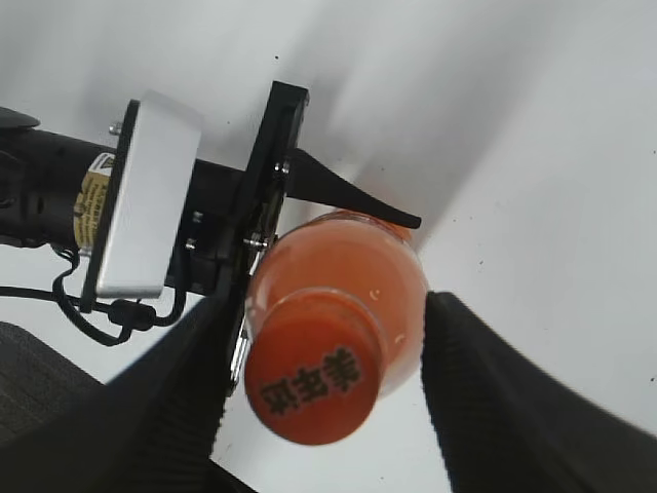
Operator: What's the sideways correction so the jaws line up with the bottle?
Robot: Best guess: 0.2 centimeters to the right.
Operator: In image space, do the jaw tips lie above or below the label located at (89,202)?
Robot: In the 2D image, the jaw tips are below the label located at (89,202).
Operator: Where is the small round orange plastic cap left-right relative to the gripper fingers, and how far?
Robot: Roughly 0.3 centimeters to the left for the small round orange plastic cap.
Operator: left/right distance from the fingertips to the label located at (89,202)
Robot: Roughly 10.8 centimeters to the left.
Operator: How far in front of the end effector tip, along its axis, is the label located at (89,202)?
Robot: Close to 12.3 centimeters.
